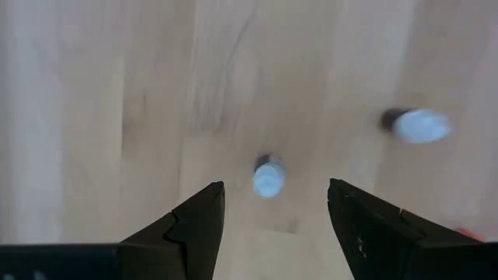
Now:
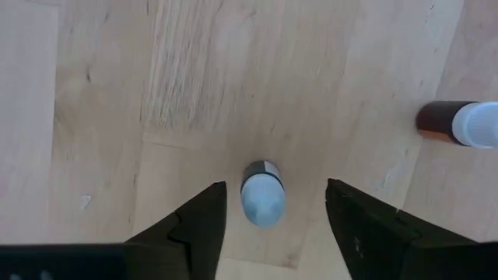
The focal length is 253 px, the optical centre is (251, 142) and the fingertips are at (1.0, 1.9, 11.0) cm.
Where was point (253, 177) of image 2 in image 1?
[262, 166]
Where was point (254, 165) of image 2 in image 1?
[262, 158]
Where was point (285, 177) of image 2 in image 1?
[285, 165]
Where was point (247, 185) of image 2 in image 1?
[257, 171]
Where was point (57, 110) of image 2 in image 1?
[124, 126]
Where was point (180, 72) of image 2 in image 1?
[208, 95]
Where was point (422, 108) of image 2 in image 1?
[384, 113]
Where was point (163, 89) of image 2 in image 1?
[197, 107]
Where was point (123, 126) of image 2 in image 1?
[170, 134]
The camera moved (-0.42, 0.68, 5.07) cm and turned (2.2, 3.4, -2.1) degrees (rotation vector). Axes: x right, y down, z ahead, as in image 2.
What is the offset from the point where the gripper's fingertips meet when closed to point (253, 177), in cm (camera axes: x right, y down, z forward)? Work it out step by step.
Same point in image 1: (262, 166)
Lens distortion: small
With the camera's turn undone = (262, 166) rotated by (-2.2, -3.4, 2.1) degrees = (246, 176)
Shift in x = 246 - 253 = -7 px, too small to triangulate
Estimated depth ≈ 10.3 cm
Right of the camera = (x - centre x) × depth / focal length = (253 - 251) × 10.3 / 253 = 0.1 cm
Down from the camera = (y - centre y) × depth / focal length = (177 - 142) × 10.3 / 253 = 1.4 cm
From the fingertips = (right, down, depth) - fingertips = (0.1, 1.4, 10.3) - (1.0, 1.9, 11.0) = (-0.9, -0.5, -0.7) cm
Is that point where the fingertips would close? yes
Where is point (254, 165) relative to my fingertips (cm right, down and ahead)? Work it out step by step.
Same point in image 1: (262, 158)
Lens distortion: small
With the camera's turn undone = (262, 158) rotated by (-2.2, -3.4, 2.1) degrees = (246, 168)
Shift in x = 246 - 254 = -8 px, too small to triangulate
Estimated depth ≈ 12.3 cm
Right of the camera = (x - centre x) × depth / focal length = (254 - 251) × 12.3 / 253 = 0.1 cm
Down from the camera = (y - centre y) × depth / focal length = (165 - 142) × 12.3 / 253 = 1.1 cm
From the fingertips = (right, down, depth) - fingertips = (0.1, 1.1, 12.3) - (1.0, 1.9, 11.0) = (-0.9, -0.8, 1.3) cm
Is that point where the fingertips would close? no
